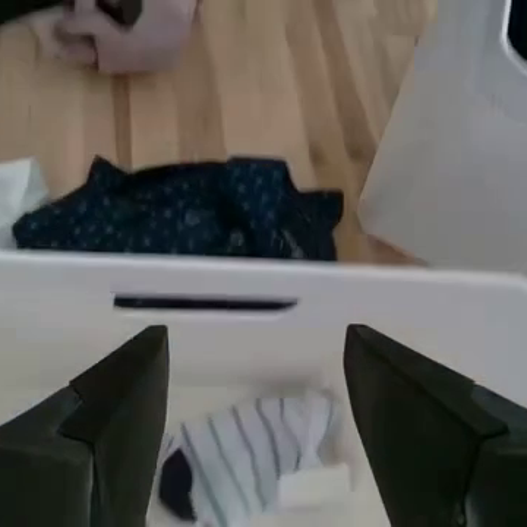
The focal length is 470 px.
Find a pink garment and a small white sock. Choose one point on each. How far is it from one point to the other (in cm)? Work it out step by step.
Pink garment: pixel (81, 35), depth ≈ 39.5 cm
Small white sock: pixel (253, 441), depth ≈ 36.1 cm
Gap across the image ≈ 35.7 cm
Depth gap = 39.5 − 36.1 = 3.4 cm
Distance = √(gap across the image² + depth gap²) = √(35.7² + 3.4²) = 35.9 cm
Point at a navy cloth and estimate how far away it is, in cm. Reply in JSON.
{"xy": [211, 210], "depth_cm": 36.3}
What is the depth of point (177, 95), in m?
0.47
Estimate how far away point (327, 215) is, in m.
0.44
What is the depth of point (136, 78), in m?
0.47
